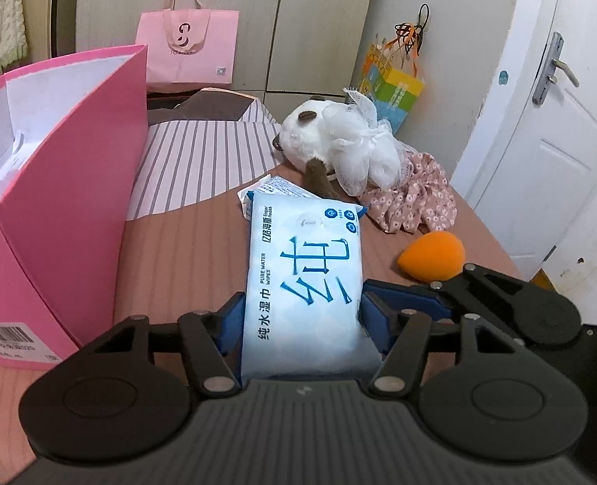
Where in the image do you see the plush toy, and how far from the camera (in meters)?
[305, 137], 0.255 meters

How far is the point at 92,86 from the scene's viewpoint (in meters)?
0.23

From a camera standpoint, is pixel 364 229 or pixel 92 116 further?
pixel 364 229

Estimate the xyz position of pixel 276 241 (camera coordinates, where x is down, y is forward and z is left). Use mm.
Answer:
(0, 163, 12)

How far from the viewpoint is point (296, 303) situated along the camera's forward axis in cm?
14.6

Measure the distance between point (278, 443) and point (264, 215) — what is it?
139 mm

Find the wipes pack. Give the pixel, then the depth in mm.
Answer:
[305,280], 153 mm

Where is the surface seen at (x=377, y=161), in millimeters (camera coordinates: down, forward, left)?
(-68, 231, -66)

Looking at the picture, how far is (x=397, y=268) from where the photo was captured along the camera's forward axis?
0.22 metres

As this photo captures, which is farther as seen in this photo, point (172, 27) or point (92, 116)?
point (172, 27)

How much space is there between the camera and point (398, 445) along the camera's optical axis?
0.138ft

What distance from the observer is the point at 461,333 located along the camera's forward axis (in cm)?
8.2

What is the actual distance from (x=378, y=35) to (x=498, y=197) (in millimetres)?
717

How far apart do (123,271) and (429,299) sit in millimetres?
188

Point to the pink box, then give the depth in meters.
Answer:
[65,186], 0.088 meters

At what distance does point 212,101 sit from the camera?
1.529 ft

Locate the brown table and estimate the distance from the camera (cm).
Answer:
(181, 257), 18.6 cm

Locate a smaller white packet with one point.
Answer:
(268, 186)

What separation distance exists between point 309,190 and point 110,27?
3.138ft

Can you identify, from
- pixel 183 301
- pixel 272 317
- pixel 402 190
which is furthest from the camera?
pixel 402 190

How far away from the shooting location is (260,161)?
29.5 centimetres

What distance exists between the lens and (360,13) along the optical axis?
2.740 feet

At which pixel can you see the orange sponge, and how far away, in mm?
(432, 254), 194 mm
